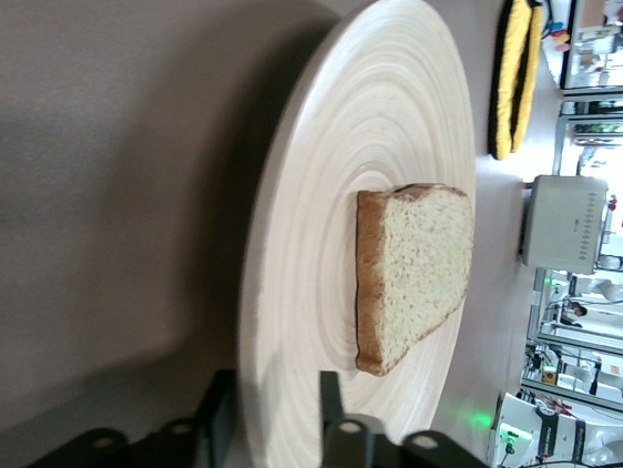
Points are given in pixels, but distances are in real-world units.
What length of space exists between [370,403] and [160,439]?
20.5 cm

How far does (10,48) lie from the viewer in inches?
4.40

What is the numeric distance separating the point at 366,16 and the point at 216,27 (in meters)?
0.061

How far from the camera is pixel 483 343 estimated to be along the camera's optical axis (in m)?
0.829

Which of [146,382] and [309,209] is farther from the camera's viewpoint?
[309,209]

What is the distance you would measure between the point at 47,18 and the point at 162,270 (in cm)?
8.6

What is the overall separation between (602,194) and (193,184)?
1.166 m

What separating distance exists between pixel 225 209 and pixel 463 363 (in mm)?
608

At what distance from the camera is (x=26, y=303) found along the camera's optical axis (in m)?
0.120

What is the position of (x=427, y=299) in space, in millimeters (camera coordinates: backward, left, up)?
(-312, -84, -48)

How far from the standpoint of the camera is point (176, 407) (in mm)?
172

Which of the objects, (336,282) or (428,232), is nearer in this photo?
(336,282)

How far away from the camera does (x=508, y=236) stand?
938 millimetres

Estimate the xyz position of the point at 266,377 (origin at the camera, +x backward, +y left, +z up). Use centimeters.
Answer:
(-15.0, 1.6, -5.1)

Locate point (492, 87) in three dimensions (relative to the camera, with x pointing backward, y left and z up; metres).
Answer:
(-0.610, -0.253, 0.205)

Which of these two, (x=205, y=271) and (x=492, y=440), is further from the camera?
(x=492, y=440)

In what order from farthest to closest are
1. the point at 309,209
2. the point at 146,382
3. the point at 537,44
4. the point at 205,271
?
the point at 537,44 > the point at 309,209 > the point at 205,271 > the point at 146,382

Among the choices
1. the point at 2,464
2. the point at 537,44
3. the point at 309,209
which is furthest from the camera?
the point at 537,44

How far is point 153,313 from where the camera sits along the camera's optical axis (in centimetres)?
15.9

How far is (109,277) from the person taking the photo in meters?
0.142

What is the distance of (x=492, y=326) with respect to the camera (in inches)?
35.59

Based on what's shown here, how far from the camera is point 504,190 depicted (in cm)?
81.9

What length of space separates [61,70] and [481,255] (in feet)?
2.226
